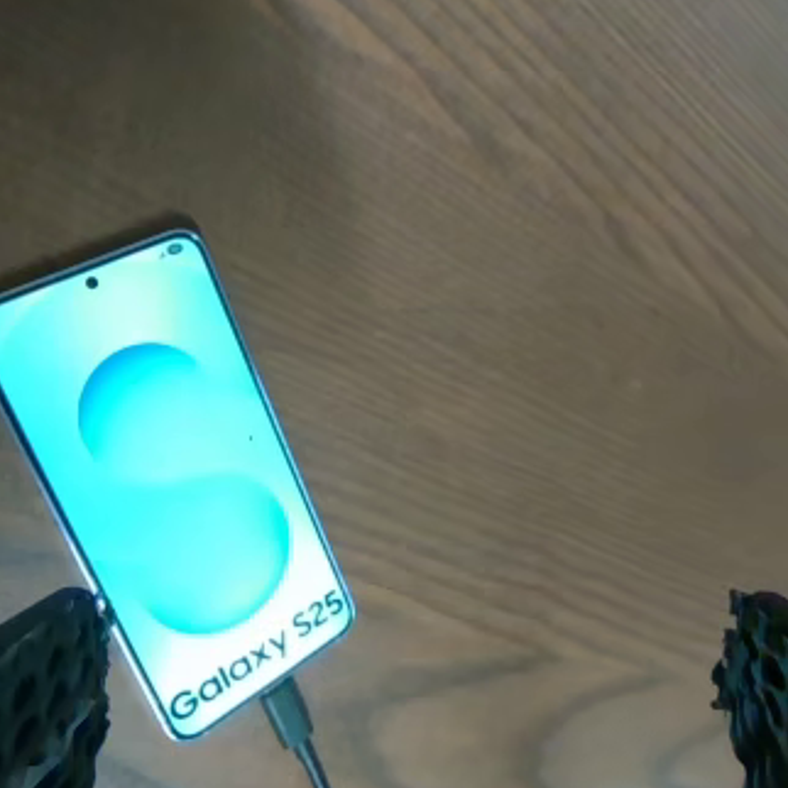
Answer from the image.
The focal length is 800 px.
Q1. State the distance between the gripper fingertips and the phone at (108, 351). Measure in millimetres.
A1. approx. 159 millimetres

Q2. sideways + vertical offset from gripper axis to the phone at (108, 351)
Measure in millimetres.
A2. 86 millimetres left, 26 millimetres down

